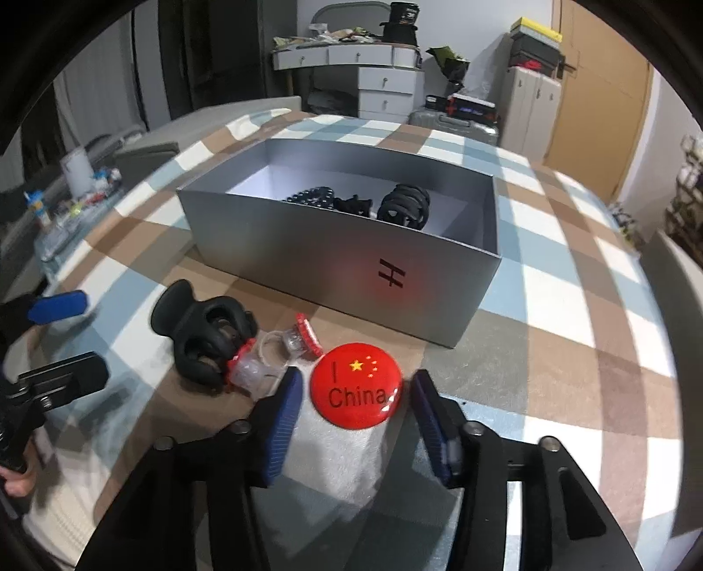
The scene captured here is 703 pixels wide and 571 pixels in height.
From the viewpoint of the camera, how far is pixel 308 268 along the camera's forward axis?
0.447 ft

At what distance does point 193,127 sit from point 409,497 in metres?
0.62

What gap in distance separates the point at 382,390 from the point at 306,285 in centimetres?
7.0

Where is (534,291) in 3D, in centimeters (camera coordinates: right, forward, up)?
(12.9, 16.9, 1.0)

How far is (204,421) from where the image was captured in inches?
4.27

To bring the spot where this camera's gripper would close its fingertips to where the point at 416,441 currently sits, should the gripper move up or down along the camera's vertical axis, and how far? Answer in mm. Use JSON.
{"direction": "down", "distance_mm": 24}

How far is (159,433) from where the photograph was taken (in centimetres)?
10.0

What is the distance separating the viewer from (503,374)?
0.423 feet

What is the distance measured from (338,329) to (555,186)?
424 mm

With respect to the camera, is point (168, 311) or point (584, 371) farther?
point (584, 371)

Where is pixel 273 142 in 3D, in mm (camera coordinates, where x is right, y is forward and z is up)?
(-69, 185, 132)

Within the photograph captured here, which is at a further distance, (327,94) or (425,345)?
(327,94)

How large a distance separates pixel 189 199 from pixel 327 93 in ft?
6.62

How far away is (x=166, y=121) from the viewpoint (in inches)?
68.77

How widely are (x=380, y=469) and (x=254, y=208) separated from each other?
5.21 inches

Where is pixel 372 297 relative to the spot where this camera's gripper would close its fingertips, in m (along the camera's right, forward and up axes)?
(0.006, 0.004, 0.041)

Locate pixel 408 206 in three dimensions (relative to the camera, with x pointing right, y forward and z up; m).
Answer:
(0.029, 0.150, 0.058)

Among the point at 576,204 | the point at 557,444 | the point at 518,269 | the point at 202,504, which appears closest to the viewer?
the point at 557,444

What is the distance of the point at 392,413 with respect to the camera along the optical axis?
0.12 metres

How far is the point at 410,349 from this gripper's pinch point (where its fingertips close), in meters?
0.03

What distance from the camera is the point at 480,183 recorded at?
6.04 inches

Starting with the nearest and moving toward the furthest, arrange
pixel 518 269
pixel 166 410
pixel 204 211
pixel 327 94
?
pixel 166 410, pixel 204 211, pixel 518 269, pixel 327 94

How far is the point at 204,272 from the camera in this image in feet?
0.57

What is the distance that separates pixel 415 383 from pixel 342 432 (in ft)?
0.13

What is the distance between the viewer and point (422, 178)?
169 mm

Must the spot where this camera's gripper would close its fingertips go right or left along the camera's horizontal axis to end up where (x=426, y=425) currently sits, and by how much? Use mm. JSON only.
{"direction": "right", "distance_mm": 23}

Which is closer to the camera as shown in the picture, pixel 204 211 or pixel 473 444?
pixel 473 444
